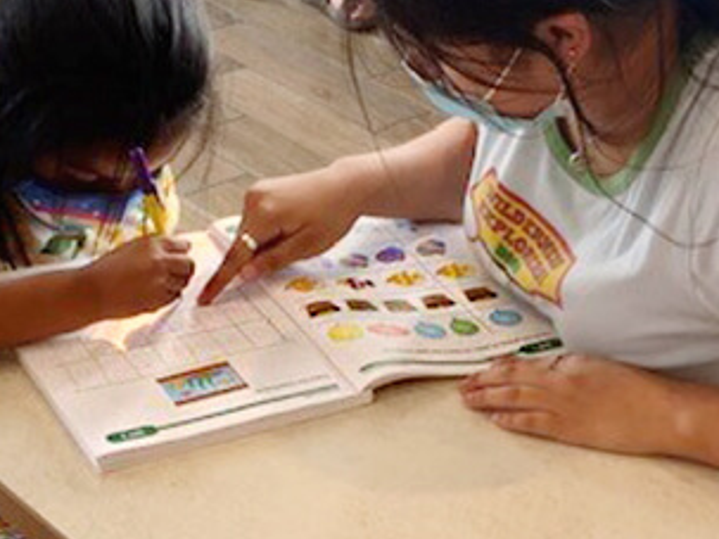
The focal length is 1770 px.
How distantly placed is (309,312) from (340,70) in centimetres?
211

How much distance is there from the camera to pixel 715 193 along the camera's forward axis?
111cm

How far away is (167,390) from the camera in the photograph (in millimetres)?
1156

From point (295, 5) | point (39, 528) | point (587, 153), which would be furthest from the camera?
point (295, 5)

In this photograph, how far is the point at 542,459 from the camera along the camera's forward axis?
1106 millimetres

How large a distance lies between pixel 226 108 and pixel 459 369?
2.00 metres

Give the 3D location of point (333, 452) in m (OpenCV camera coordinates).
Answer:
(-0.02, 0.11, 1.11)

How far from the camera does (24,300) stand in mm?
1194

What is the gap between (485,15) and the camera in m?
1.06

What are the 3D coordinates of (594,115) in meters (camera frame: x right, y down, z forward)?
(0.16, -0.10, 1.20)

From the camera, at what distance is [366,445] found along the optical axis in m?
1.12

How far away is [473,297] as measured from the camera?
131 centimetres

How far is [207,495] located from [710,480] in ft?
1.01

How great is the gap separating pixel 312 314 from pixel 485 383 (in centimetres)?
16

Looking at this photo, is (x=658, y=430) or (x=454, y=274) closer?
(x=658, y=430)

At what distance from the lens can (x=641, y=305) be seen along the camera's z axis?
3.86ft

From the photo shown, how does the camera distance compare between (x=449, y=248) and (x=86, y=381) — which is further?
(x=449, y=248)

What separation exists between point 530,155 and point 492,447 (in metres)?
0.27

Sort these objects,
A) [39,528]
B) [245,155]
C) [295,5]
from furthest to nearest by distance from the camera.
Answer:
1. [295,5]
2. [245,155]
3. [39,528]

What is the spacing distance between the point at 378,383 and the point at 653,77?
0.27 metres

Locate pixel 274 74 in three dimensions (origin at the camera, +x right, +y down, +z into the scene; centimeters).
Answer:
(-16, -36, 332)

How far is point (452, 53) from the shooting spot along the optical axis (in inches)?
43.5

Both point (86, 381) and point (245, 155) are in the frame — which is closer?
point (86, 381)
